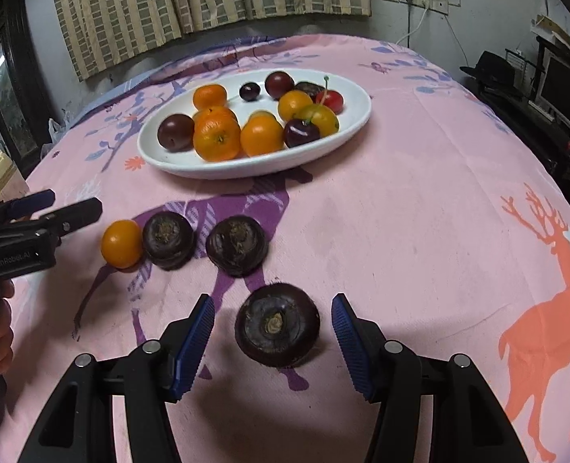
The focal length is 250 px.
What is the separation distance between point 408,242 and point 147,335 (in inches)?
6.93

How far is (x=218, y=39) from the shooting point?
82.8 centimetres

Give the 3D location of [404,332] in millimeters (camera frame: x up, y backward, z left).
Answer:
(-53, -112, -63)

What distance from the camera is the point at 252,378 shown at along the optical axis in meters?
0.109

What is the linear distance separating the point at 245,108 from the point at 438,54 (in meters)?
1.134

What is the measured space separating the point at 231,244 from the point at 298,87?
9.01 inches

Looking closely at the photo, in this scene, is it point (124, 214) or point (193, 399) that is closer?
point (193, 399)

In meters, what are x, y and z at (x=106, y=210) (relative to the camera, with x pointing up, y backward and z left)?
(0.022, -0.203, 0.179)

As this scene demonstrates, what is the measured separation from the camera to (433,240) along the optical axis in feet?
0.474

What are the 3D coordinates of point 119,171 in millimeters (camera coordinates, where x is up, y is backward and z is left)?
(74, -245, 198)

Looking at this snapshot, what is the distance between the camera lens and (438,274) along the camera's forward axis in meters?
0.129

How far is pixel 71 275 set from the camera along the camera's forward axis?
6.31 inches

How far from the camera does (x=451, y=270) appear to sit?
0.129 m

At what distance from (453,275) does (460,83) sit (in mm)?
1324

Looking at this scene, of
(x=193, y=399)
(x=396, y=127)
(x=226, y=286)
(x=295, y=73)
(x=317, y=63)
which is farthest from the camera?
(x=317, y=63)

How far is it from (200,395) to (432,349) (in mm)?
123

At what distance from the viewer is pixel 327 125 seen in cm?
18.8

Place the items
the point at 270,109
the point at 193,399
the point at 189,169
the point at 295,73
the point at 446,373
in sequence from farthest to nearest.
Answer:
the point at 295,73 → the point at 270,109 → the point at 189,169 → the point at 193,399 → the point at 446,373

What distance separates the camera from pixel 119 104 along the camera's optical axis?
0.441m

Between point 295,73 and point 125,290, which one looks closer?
point 125,290

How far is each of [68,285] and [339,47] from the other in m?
0.695

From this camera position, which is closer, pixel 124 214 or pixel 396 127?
pixel 124 214

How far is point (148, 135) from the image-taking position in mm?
234
